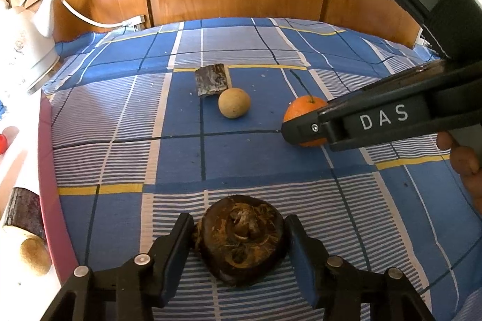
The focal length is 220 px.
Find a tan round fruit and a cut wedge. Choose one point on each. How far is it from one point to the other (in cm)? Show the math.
Tan round fruit: pixel (234, 103), depth ≈ 16.9 cm
Cut wedge: pixel (212, 81), depth ≈ 17.3 cm
Offset across the image ≈ 2.8 cm
Depth offset = 17.3 − 16.9 = 0.4 cm
Straight-line distance = √(offset across the image² + depth offset²) = √(2.8² + 0.4²) = 2.8 cm
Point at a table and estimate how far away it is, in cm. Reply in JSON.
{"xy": [246, 157], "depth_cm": 15.6}
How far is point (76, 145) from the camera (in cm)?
15.3
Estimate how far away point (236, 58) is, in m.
0.25
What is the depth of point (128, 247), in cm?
10.8
